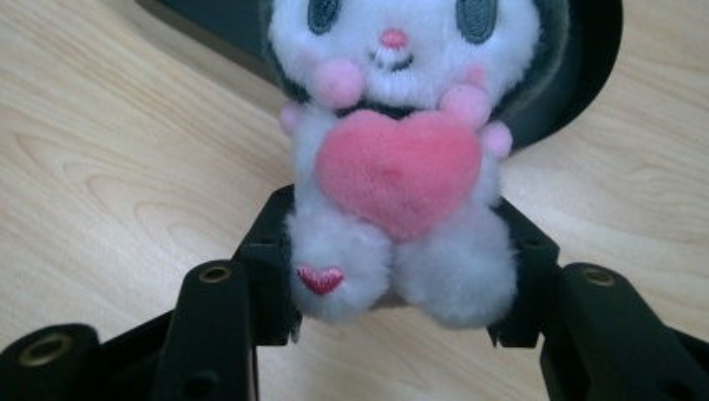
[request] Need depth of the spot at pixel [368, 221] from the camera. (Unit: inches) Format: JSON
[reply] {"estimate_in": 2.3}
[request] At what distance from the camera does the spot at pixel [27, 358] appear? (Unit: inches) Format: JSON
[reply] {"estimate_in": 2.0}
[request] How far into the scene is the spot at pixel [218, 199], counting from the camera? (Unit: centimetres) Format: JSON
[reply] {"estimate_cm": 18.9}
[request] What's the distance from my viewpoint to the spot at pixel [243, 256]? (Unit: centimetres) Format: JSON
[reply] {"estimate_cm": 7.4}
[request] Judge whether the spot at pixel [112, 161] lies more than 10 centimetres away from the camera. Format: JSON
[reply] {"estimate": true}
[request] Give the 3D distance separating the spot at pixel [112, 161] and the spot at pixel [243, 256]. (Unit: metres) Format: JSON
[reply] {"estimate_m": 0.160}
